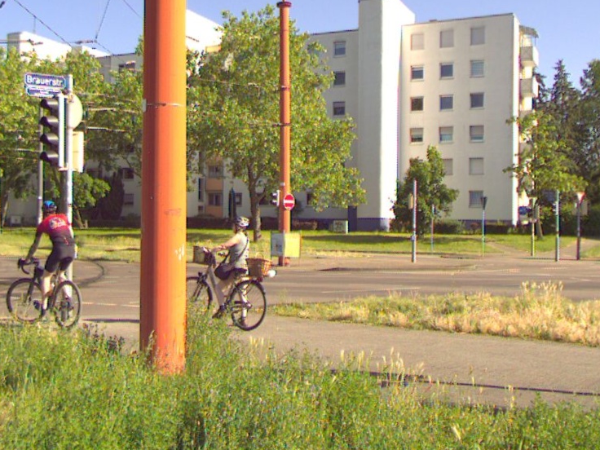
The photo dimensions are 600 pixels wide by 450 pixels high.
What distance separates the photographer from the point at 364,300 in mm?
13945

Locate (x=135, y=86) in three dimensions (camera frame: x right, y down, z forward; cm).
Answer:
(-158, -127, 754)

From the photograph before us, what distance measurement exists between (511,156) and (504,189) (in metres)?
10.1

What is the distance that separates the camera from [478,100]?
72.6 meters

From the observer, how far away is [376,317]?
12856 mm

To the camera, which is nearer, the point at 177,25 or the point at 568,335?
the point at 177,25

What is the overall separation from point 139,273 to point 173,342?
0.71 metres

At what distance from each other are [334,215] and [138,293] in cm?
6056

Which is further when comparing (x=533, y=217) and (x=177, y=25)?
(x=533, y=217)

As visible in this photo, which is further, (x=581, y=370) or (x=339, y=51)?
(x=339, y=51)

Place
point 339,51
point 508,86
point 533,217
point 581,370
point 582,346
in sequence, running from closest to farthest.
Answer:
point 581,370, point 582,346, point 533,217, point 508,86, point 339,51

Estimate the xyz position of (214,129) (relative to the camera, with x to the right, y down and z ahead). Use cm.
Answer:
(-552, -590, 5097)

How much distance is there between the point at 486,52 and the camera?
72402 mm

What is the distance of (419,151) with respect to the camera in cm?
7450

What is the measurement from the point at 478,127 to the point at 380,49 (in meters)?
10.9

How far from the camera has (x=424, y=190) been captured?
2448 inches

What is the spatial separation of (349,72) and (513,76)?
1470cm

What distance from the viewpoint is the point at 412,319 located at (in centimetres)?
1252

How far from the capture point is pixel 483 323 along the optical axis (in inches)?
474

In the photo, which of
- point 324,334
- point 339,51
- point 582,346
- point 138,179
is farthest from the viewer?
point 339,51

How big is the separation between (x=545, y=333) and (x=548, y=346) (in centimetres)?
141

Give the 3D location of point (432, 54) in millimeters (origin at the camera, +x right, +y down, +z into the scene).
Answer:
(11726, -14856, 74066)

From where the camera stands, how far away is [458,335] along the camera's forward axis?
11.0 metres
